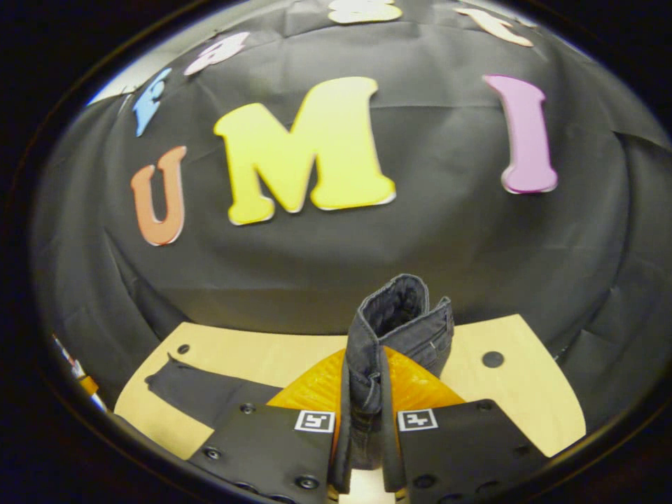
1. How far do you reckon the surface at 249,356 is from the surface at 475,361? A rough figure will do.
Around 0.55m
2. Could you estimate how much farther the surface at 459,325 is from the camera than the surface at 475,140? A rough figure will do.
Around 0.18m
3. Report the depth value at the surface at 269,220. A rough figure will do.
Around 0.44m
4. How far back from the lens is the surface at 191,217? A rough figure will do.
Around 0.48m
5. Find the distance between the surface at 459,325 and the surface at 191,217. A rough figure will do.
Around 0.75m
6. Say which is nearer to the lens: the surface at 475,361 or the surface at 249,356.
The surface at 475,361
7. does the surface at 522,269 sit further than 0.2m away from the lens
Return a boolean.
True
